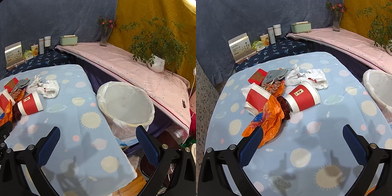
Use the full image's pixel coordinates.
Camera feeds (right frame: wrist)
<question>Now find how far the orange bag @ <268, 121> is from the table @ <333, 77>. Give it in m. Just the number.</question>
<answer>0.296</answer>
<question>Depth of the table @ <333, 77> from the viewer in m? Just the number.</question>
<answer>0.366</answer>
<question>Find the depth of the white tissue @ <245, 91>. Give it in m. Just the number.</question>
<answer>0.317</answer>
<question>How far away from the viewer does the red packet @ <257, 77> sit in m? Just the number.</question>
<answer>0.380</answer>
<question>How far away does the dark red scrunchie @ <284, 107> sit from the point where this was shot in m? Just the number.</question>
<answer>0.272</answer>
<question>How much larger is the depth of the tipped red cup @ <257, 100> than that of the orange bag @ <268, 121> in m? Just the number.</question>
<answer>0.052</answer>
<question>How much more distant from the viewpoint is the spot at pixel <305, 29> than the spot at pixel <300, 123> in m? Just the number.</question>
<answer>0.567</answer>
